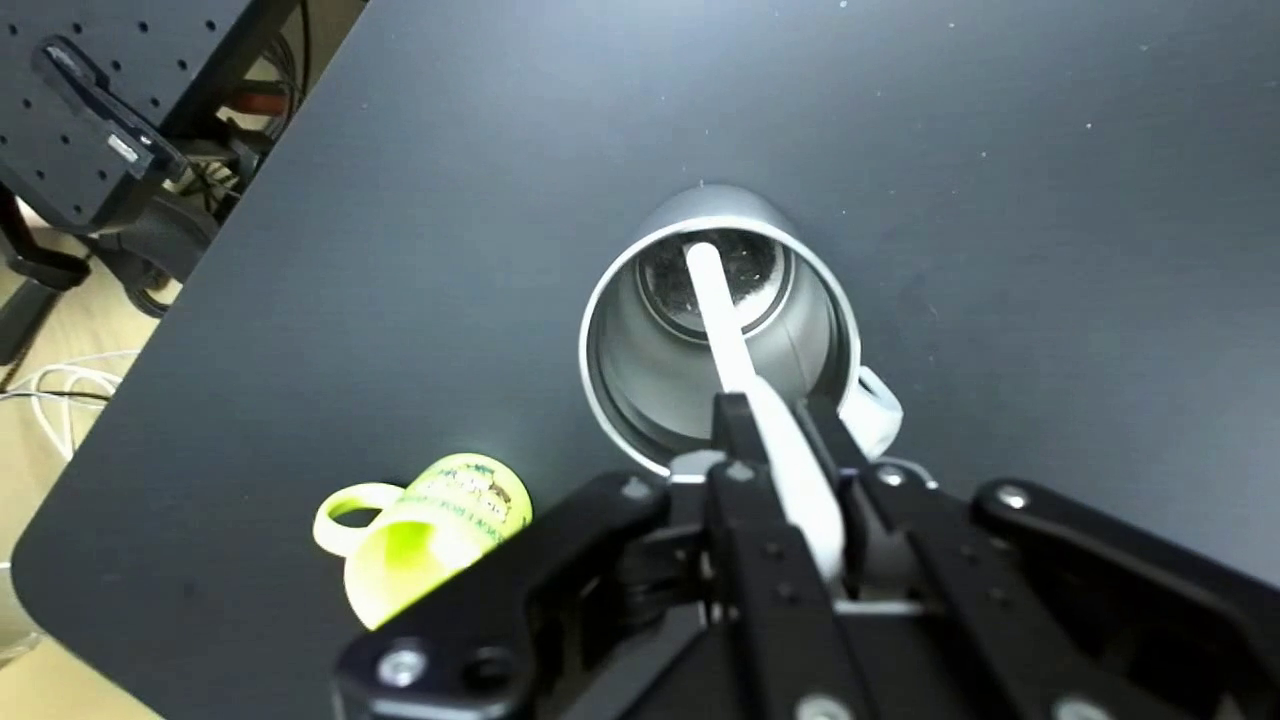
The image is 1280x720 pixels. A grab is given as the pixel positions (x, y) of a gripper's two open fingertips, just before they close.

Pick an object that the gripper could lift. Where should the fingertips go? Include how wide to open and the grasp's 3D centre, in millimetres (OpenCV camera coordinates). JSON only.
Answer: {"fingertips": [[97, 156], [158, 85]], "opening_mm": 63, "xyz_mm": [-313, -147, 445]}

